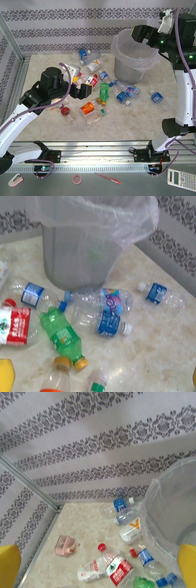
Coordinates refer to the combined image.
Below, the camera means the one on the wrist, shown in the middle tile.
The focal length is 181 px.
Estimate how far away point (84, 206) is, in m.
0.317
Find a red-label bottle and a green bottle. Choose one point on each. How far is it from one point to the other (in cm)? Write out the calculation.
Red-label bottle: at (11, 325), depth ≈ 38.3 cm
Green bottle: at (62, 336), depth ≈ 39.8 cm
Difference across the image ≈ 10.8 cm
Depth difference = 39.8 − 38.3 = 1.5 cm
Total distance = √(difference across the image² + depth difference²) = √(10.8² + 1.5²) = 10.9 cm
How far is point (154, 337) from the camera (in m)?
0.539
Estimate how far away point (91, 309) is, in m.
0.511
